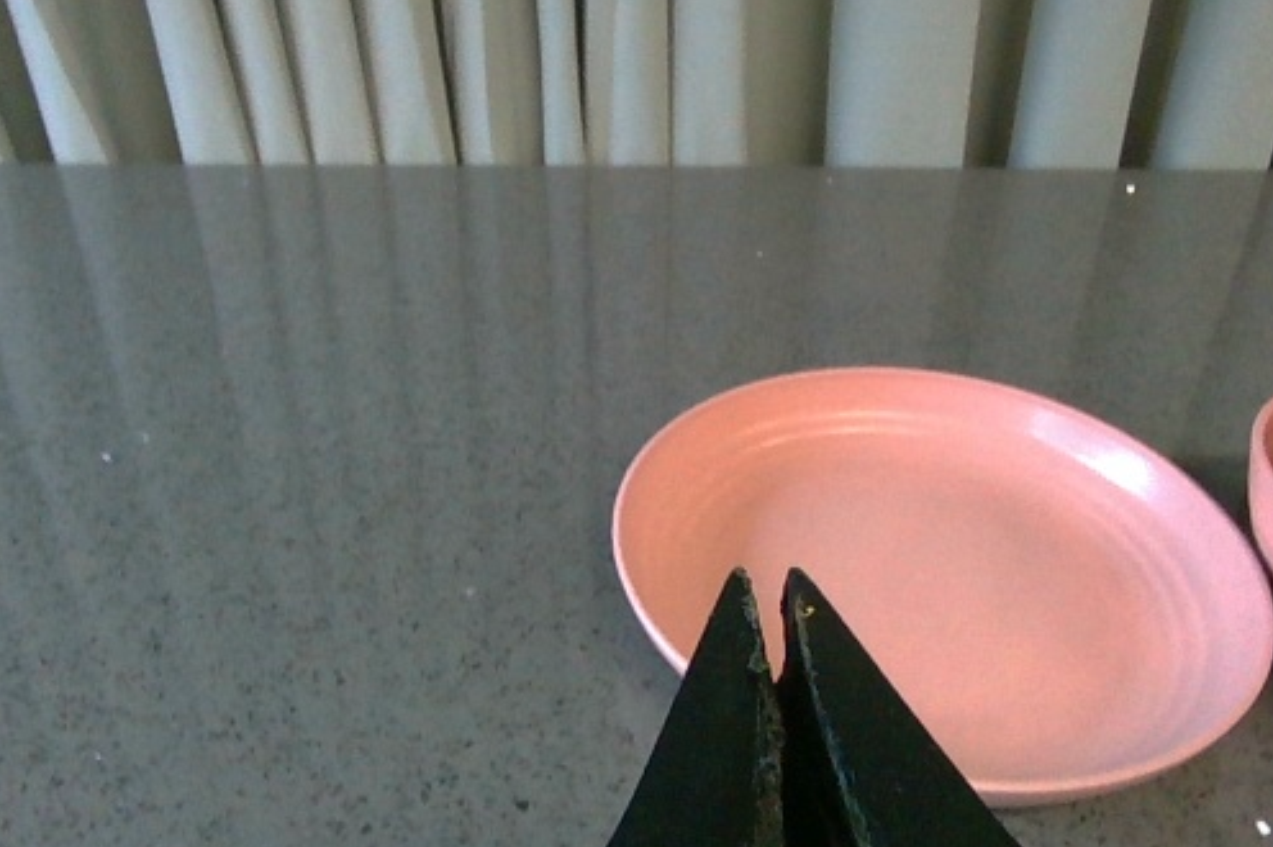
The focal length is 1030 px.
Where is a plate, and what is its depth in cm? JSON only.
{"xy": [1050, 591], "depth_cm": 32.2}
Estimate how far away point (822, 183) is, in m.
0.680
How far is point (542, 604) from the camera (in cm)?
32.4
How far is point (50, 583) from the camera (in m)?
0.333
